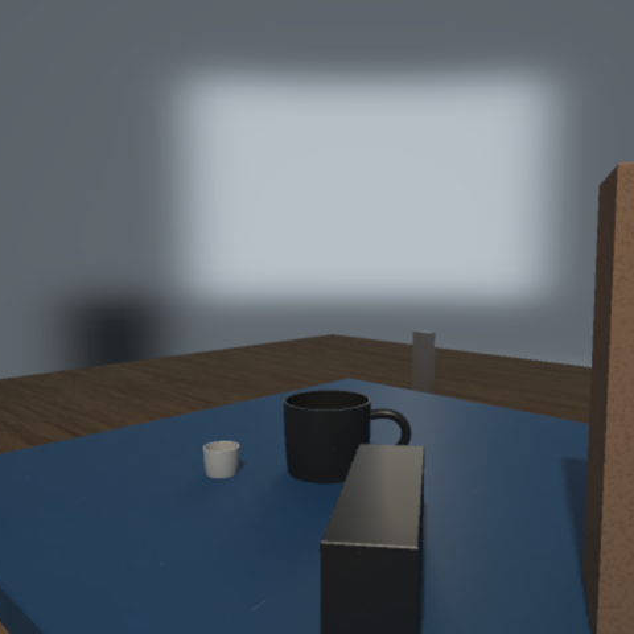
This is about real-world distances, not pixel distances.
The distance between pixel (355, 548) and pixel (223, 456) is 29.6 centimeters.
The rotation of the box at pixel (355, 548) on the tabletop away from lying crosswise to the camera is 79 degrees.
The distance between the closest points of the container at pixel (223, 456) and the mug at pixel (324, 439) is 4.4 centimeters.
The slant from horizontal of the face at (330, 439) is 88 degrees.
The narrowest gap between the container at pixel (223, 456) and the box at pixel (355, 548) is 16.1 centimeters.
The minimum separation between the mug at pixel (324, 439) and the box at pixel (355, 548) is 9.1 centimeters.
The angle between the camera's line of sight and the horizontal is 6 degrees.
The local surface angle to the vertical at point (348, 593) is 0 degrees.
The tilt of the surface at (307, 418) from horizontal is 90 degrees.
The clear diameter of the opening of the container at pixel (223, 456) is 3.1 centimeters.
